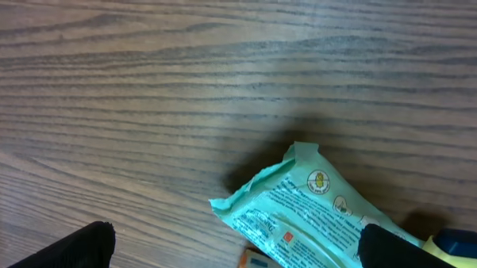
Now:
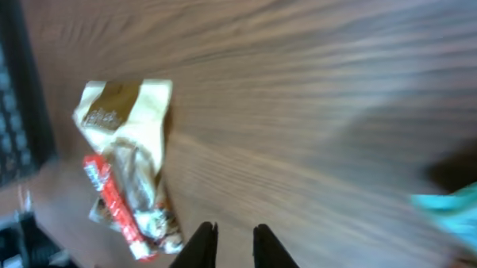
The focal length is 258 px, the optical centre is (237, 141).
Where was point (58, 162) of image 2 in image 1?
out of view
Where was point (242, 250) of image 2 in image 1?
out of view
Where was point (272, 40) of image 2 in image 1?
[92, 54]
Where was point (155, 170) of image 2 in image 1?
out of view
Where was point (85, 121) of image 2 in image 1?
out of view
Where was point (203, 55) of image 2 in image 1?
[18, 59]
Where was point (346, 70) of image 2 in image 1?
[158, 91]
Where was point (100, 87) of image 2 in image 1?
out of view
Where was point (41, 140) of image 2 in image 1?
out of view
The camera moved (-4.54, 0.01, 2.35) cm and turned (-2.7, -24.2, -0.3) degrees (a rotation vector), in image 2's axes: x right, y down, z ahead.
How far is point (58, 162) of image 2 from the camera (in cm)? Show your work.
Match in image 1: out of view, so can't triangulate
Depth by eye ≈ 53.4 cm
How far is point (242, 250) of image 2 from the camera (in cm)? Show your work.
Match in image 1: out of view, so can't triangulate
Depth by eye ≈ 26.3 cm
